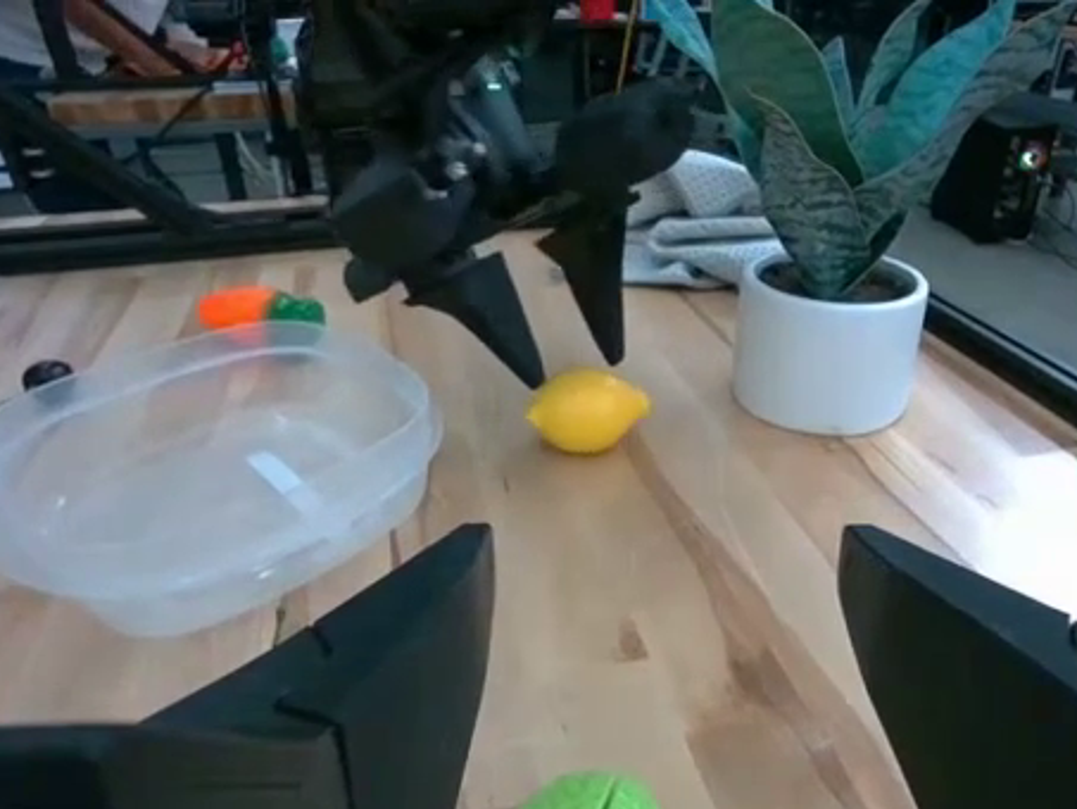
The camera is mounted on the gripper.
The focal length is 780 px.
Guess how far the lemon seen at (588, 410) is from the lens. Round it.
38 cm

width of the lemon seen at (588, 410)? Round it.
5 cm

